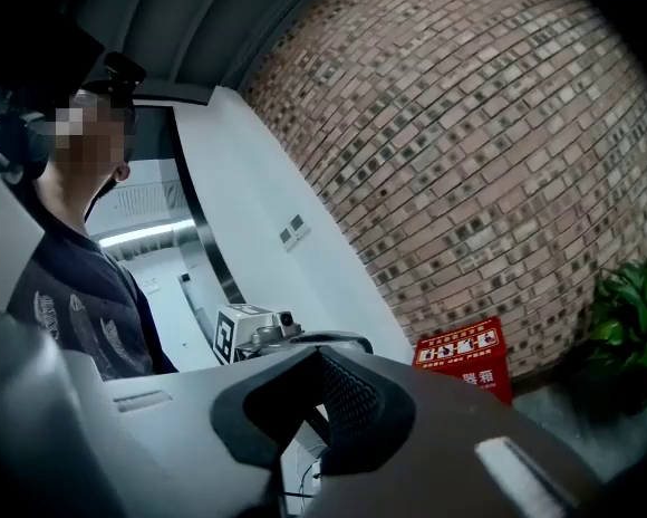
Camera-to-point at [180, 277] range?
266.8 centimeters.
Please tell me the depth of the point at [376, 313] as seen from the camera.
74.9 centimeters.
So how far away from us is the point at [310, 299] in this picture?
70.6 centimeters.
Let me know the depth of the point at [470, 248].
52.6 centimeters.
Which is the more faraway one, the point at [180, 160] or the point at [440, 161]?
The point at [180, 160].
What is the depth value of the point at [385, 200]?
67.4 centimeters.
